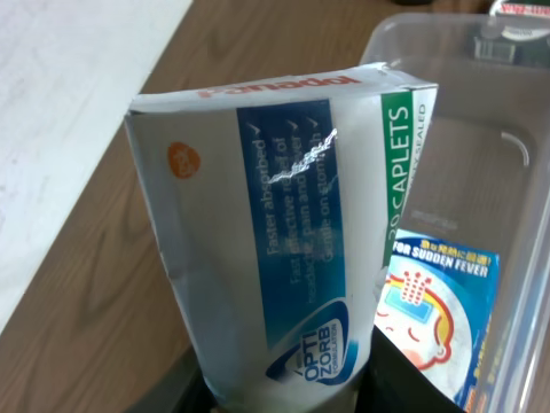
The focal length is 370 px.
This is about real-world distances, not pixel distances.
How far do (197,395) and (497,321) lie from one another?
25.0cm

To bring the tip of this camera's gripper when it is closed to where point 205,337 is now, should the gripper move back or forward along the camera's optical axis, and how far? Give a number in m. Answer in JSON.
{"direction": "back", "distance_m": 0.032}

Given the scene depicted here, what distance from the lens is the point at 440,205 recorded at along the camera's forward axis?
0.942ft

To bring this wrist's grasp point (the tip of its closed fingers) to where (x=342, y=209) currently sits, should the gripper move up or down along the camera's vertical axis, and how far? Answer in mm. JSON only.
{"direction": "up", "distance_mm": 33}

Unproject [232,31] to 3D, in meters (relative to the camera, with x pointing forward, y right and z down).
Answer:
(0.453, -0.052, -0.213)

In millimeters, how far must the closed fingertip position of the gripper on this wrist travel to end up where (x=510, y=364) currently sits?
218

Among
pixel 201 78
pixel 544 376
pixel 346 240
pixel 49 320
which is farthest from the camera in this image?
pixel 201 78

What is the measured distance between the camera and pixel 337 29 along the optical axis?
39.4 centimetres

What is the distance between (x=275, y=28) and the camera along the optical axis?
16.89 inches

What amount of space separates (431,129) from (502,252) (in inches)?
4.61

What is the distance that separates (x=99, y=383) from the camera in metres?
0.343

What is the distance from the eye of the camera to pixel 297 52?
0.402 metres

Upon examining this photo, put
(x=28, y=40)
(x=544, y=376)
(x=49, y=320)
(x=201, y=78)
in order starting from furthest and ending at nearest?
(x=201, y=78) → (x=49, y=320) → (x=28, y=40) → (x=544, y=376)

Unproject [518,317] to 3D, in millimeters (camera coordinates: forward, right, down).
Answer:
(243, 163, 74)

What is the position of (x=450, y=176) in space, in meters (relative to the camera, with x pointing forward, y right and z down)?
(0.294, 0.141, -0.024)

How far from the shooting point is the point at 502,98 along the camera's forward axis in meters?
0.261

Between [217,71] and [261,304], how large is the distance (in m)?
0.420

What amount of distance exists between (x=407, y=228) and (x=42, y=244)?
0.384m

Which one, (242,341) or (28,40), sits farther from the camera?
(28,40)

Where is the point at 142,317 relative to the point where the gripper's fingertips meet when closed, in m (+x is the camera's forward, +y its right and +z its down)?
(0.257, -0.126, 0.070)

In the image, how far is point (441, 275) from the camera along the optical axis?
0.244 meters

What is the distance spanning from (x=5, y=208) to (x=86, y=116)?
12.7 centimetres

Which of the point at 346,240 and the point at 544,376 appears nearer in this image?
the point at 346,240

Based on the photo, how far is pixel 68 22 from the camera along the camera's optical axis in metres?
0.378

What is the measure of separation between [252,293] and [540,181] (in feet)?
0.955

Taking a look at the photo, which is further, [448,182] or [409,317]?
[448,182]

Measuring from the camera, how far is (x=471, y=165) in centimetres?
29.1
